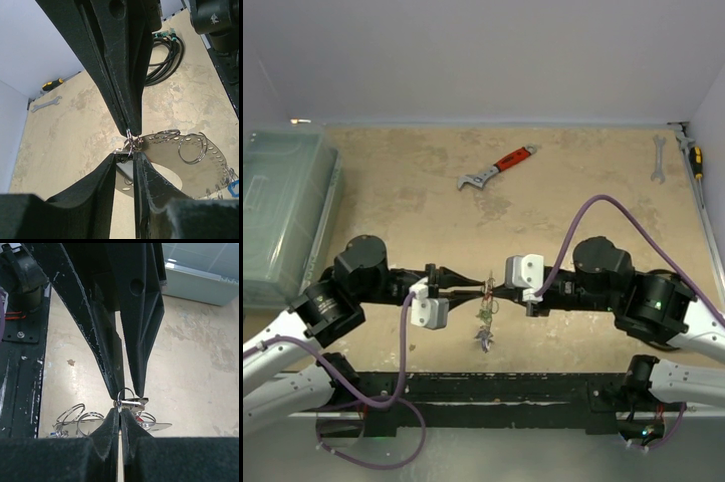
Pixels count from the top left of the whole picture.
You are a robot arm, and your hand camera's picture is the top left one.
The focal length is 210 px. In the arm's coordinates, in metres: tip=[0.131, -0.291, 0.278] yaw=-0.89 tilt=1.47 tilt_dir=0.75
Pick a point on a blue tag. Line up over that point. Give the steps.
Blue tag: at (238, 188)
Spot straight below the gripper: (127, 156)
Offset right in the picture ≈ 0.029 m
Offset up in the picture ≈ 0.039 m, ignoring height (the point only appears below the landing spot because of the viewpoint)
Picture right, in the arm's axes = (cos(yaw), sin(yaw)) = (cos(-0.89), sin(-0.89)) = (0.629, -0.777)
Picture up, in the arm's axes = (-sin(yaw), cos(yaw)) = (0.777, 0.629)
Move = offset right × picture right + offset up × picture up = 0.029 × (0.629, -0.777) + 0.039 × (0.777, 0.629) = (0.049, 0.002) m
Goal = tip + move = (0.131, -0.291) + (0.049, 0.002) = (0.180, -0.289) m
Length of the move = √(0.049² + 0.002²) = 0.049 m
Lined up to begin with (within 0.02 m)? 0.049 ≥ 0.02, so no
